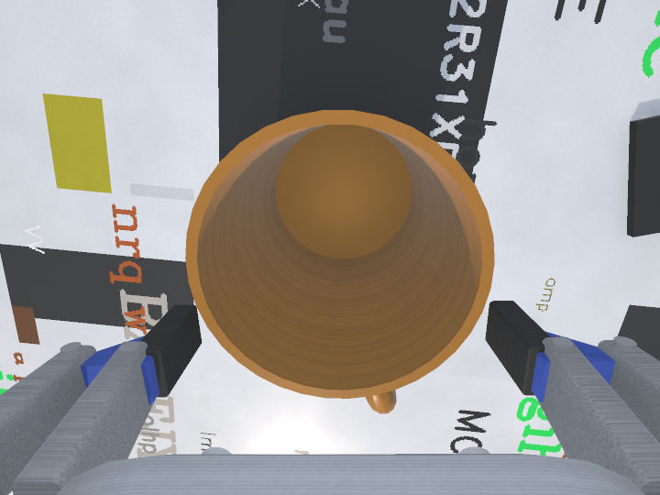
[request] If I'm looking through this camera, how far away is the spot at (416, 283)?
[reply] 140 millimeters
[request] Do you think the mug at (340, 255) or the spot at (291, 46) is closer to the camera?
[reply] the spot at (291, 46)
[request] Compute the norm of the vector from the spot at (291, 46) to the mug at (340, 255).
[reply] 108 millimeters
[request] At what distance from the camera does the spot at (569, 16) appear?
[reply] 169 millimeters
